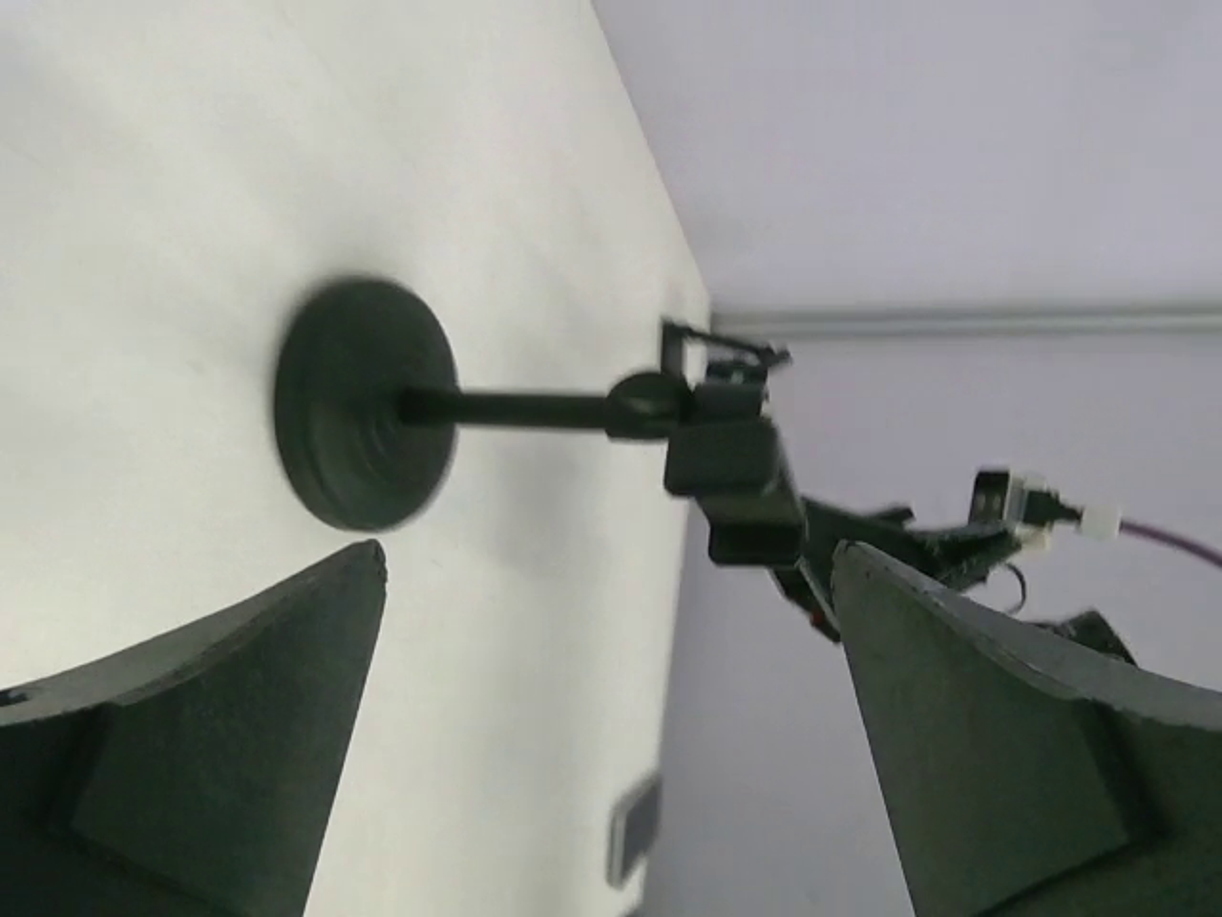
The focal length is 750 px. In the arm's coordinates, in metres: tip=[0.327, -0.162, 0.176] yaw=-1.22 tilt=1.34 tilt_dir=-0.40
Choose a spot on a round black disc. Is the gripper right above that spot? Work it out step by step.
Round black disc: at (363, 342)
Where the gripper would land: (45, 516)
Error right in the image: about 0.114 m
Error up in the image: about 0.054 m
Image right, in the arm's axes = (cos(yaw), sin(yaw)) = (cos(-1.22), sin(-1.22)) = (0.344, -0.939)
Image up, in the arm's axes = (-sin(yaw), cos(yaw)) = (0.939, 0.344)
Move = error right * image right + error up * image up = 0.114 * (0.344, -0.939) + 0.054 * (0.939, 0.344) = (0.090, -0.088) m
Target = tip + move = (0.327, -0.162) + (0.090, -0.088) = (0.417, -0.250) m
Distance to move = sqrt(0.090^2 + (-0.088)^2) = 0.126 m
Lined up (within 0.02 m)? 0.126 >= 0.02, so no
